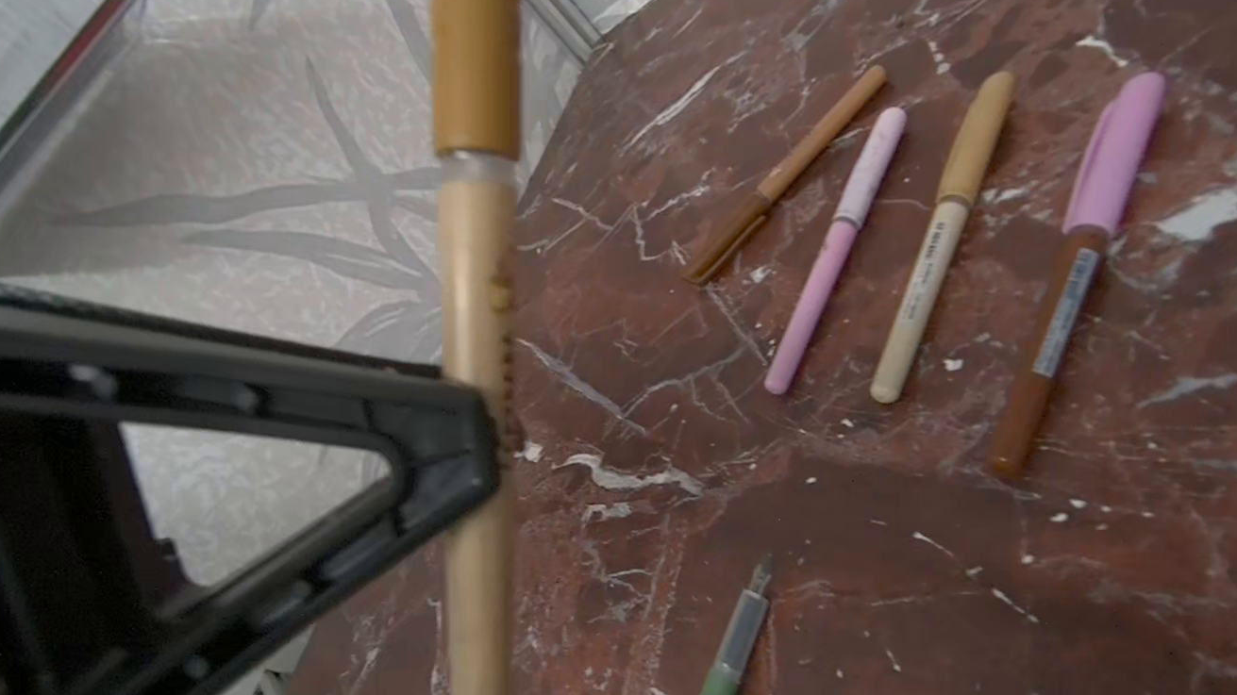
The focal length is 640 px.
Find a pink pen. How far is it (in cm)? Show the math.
Position in the image: (883, 139)
Opposite edges: (773, 392), (896, 107)
Size in the image = sqrt((896 - 773)**2 + (392 - 107)**2) = 310 px
Physical size ~ 14.1 cm
Depth = focal length * physical size / size in the image = 640 * 14.1 / 310 = 29.1 cm
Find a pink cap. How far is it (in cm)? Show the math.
Position in the image: (1123, 131)
Opposite edges: (1088, 224), (1143, 73)
Size in the image = sqrt((1143 - 1088)**2 + (224 - 73)**2) = 161 px
Physical size ~ 5.6 cm
Depth = focal length * physical size / size in the image = 640 * 5.6 / 161 = 22.3 cm
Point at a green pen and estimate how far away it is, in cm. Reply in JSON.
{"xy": [751, 606], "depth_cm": 24.1}
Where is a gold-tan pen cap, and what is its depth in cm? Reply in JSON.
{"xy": [972, 151], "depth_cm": 25.6}
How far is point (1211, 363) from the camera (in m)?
0.178
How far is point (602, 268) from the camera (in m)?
0.466
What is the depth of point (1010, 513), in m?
0.198
